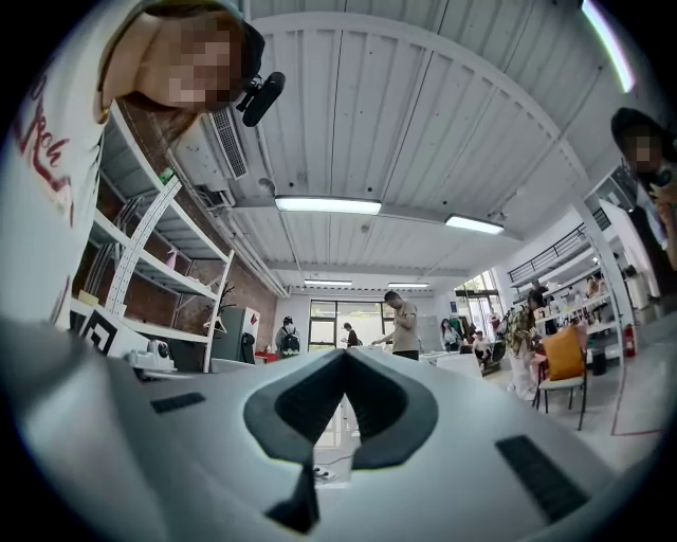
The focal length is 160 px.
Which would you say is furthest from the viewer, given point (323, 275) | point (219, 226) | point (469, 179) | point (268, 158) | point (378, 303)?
point (378, 303)

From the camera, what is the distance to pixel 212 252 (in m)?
1.43

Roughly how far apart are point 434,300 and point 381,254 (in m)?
3.50

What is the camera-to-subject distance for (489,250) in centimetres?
311.2

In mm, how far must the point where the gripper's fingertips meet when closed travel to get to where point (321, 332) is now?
5413

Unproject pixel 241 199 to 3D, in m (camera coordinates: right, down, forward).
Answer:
(-1.521, -1.055, 2.027)

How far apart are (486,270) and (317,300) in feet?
17.70

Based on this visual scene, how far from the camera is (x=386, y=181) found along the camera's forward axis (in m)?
1.83

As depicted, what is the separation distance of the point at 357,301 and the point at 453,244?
3.58 m

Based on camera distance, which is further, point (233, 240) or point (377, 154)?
point (233, 240)

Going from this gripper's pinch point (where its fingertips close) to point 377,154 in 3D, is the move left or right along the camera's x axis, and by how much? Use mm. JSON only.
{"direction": "right", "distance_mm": 377}

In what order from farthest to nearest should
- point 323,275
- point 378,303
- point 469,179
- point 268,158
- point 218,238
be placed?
1. point 378,303
2. point 323,275
3. point 218,238
4. point 469,179
5. point 268,158

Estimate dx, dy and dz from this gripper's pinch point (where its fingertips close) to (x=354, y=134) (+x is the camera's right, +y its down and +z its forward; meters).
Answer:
(0.120, -1.442, 1.240)

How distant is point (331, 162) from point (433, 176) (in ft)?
4.20

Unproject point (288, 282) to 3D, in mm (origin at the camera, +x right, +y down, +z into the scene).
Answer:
(-1795, 381, 4981)

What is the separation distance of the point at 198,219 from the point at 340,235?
2294 millimetres

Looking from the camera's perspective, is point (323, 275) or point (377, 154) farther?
point (323, 275)

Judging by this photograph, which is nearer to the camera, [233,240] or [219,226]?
[219,226]

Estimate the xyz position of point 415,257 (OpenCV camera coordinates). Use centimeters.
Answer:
(169.2, -29.8, 359.5)

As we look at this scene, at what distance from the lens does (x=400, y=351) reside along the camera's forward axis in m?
1.99

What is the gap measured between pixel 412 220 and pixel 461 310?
5278mm

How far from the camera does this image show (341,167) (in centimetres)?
170.4

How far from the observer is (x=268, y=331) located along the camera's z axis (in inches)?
172.30

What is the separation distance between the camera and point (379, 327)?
537.0cm

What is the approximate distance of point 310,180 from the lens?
184.8 cm

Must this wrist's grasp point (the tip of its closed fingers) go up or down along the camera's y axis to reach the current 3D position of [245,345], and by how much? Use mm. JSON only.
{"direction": "down", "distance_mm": 975}

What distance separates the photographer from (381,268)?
4.02 meters
